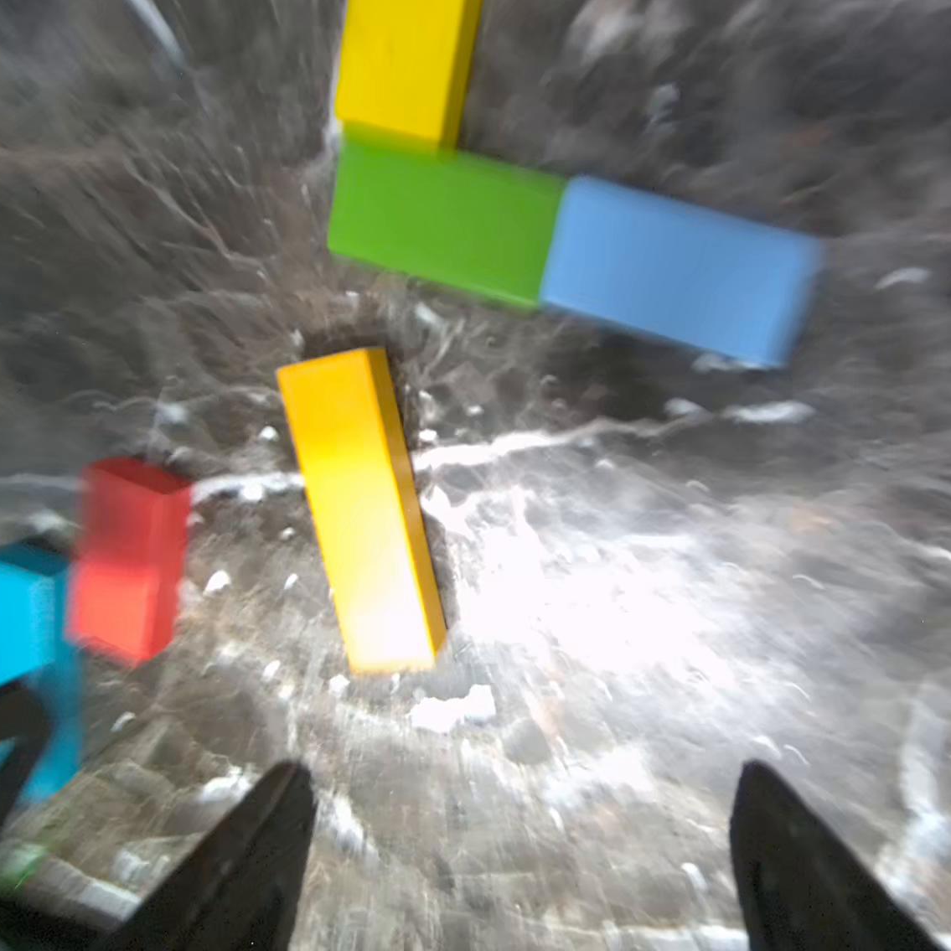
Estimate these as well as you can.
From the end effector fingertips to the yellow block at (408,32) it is 6.3 in.
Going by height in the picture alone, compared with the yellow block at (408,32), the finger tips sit lower.
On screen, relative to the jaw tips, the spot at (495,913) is lower.
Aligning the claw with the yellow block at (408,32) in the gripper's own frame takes 1.1 in left and 4.5 in up.
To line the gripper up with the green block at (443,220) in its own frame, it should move 0.8 in left and 2.9 in up.
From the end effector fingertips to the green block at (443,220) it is 4.8 in.
